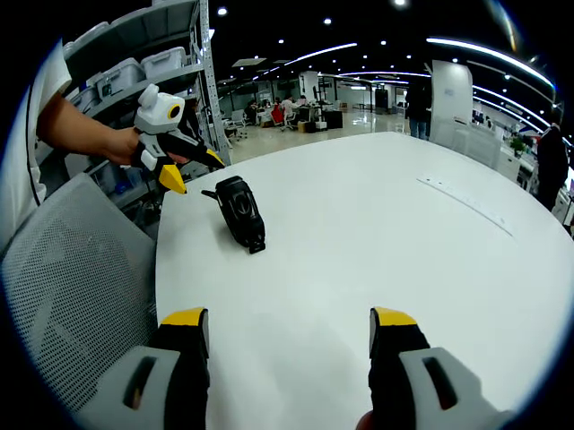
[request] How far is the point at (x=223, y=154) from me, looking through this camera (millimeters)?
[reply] 965 mm
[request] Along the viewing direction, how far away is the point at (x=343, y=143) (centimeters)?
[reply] 66.8 cm
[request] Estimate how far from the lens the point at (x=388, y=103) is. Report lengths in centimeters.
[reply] 487.6 cm
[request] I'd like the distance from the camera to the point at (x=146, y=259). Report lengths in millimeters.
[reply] 253 mm
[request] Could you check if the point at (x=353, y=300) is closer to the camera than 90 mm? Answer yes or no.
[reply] no
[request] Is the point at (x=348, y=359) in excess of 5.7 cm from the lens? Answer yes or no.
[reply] yes
